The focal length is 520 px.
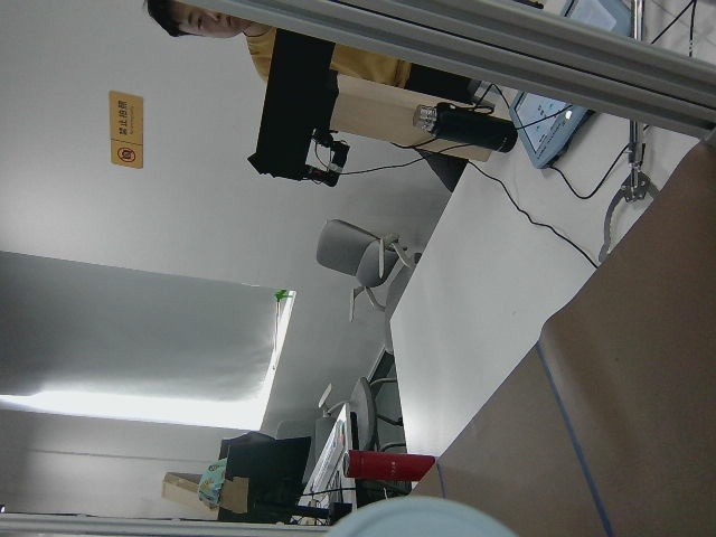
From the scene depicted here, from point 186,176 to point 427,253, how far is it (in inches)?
66.63

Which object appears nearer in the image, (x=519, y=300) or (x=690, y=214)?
(x=690, y=214)

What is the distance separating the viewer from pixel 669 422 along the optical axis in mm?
531

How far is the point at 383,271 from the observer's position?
8.312ft

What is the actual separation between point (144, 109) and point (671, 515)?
8.437 ft

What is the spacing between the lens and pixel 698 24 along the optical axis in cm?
69.5

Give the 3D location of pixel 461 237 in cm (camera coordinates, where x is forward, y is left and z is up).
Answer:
(132.9, -26.2, 7.5)

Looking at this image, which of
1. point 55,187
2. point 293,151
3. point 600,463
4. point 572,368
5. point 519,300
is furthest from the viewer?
point 55,187

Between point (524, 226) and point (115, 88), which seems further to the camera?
point (115, 88)

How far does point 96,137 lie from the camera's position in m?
2.544

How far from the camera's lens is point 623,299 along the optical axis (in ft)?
2.024

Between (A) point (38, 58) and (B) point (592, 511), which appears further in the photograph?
(A) point (38, 58)

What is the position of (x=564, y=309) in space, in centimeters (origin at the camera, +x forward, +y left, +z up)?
(71.7, -28.4, -5.9)

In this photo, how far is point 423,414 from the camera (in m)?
1.401

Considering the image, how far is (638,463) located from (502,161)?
76.4 centimetres

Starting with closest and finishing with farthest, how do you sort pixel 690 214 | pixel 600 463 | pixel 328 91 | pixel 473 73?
pixel 473 73 → pixel 690 214 → pixel 600 463 → pixel 328 91

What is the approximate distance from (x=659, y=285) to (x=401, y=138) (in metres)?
0.737

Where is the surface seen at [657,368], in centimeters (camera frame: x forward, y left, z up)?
(55.5, -32.0, -10.9)

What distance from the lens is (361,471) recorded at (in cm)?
122.7

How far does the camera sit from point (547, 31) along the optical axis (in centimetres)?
42.0

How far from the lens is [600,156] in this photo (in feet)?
2.805

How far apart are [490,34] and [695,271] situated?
0.325 m

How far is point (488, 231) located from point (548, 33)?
794mm
